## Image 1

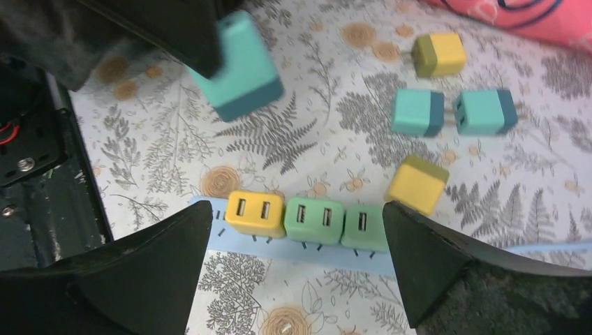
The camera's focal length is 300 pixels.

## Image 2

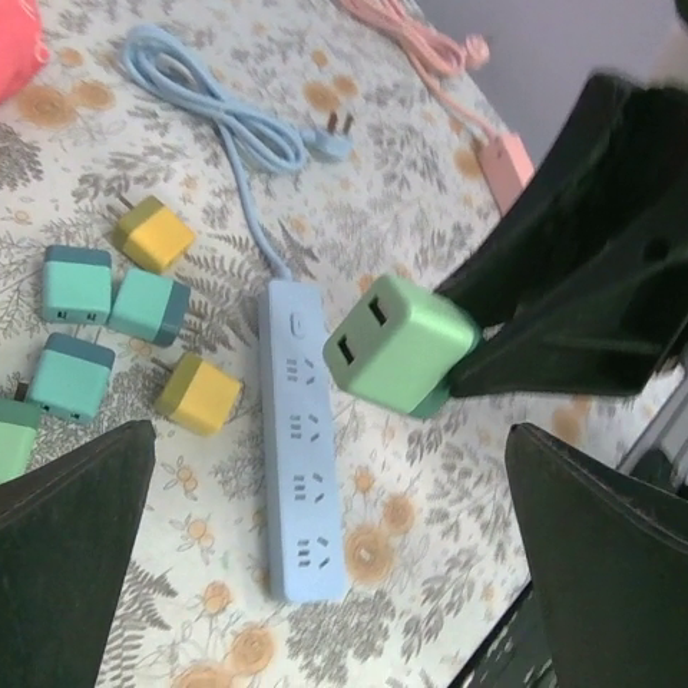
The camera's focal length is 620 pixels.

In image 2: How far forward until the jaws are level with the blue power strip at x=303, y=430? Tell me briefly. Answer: Roughly 15.2 centimeters.
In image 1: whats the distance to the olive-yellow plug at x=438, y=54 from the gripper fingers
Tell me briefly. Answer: About 25.5 centimeters straight-line.
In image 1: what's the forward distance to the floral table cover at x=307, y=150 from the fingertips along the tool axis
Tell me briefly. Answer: 13.2 centimeters more.
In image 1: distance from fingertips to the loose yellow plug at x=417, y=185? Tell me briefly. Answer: 15.1 centimeters from the fingertips.
